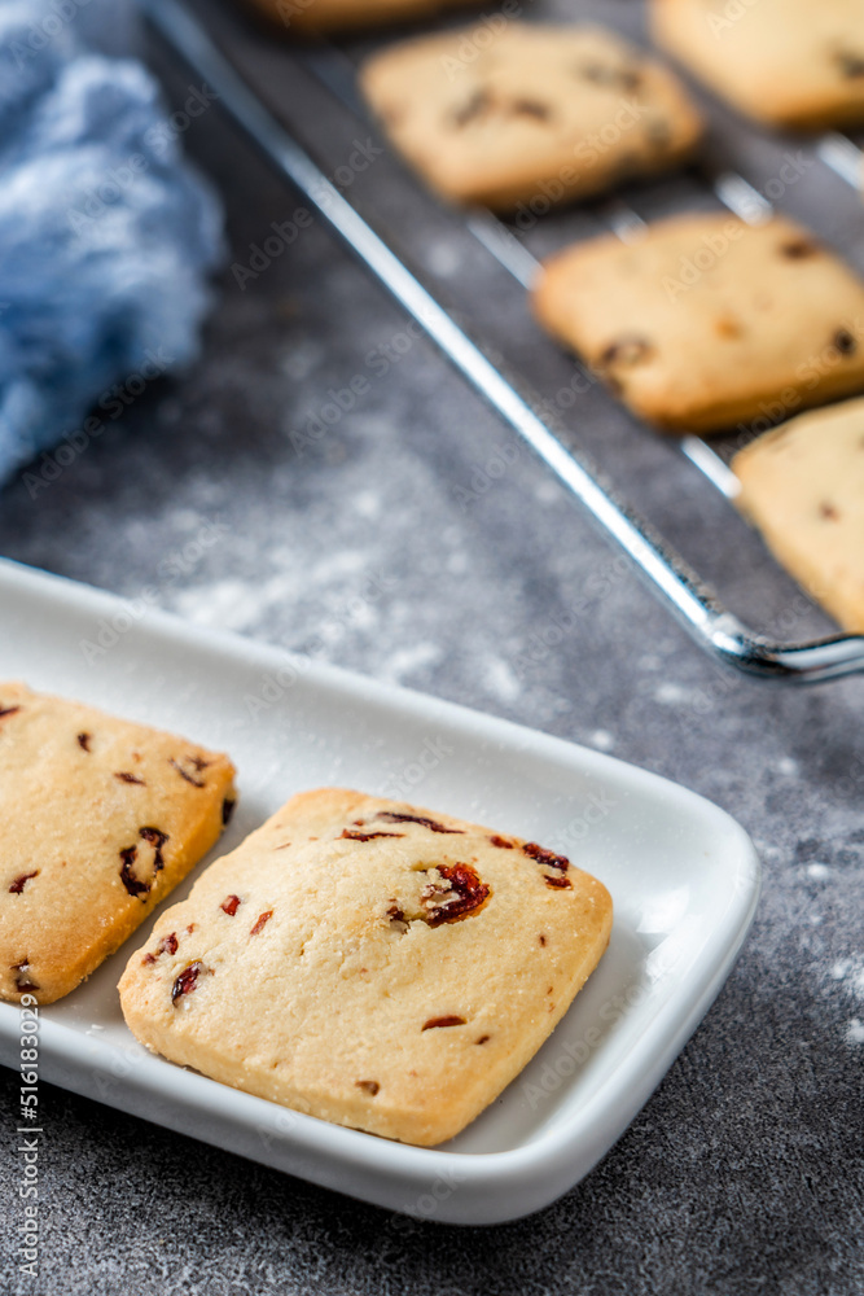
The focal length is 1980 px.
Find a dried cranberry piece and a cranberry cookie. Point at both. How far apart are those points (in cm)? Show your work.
Dried cranberry piece: pixel (417, 819), depth ≈ 25.4 cm
Cranberry cookie: pixel (369, 964), depth ≈ 23.3 cm
Difference in the image plane ≈ 1.6 cm
Depth difference = 25.4 - 23.3 = 2.1 cm
Straight-line distance = sqrt(difference in the image plane^2 + depth difference^2) = sqrt(1.6^2 + 2.1^2) = 2.6 cm
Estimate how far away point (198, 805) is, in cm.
25.8
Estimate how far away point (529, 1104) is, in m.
0.23
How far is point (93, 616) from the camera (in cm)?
28.3
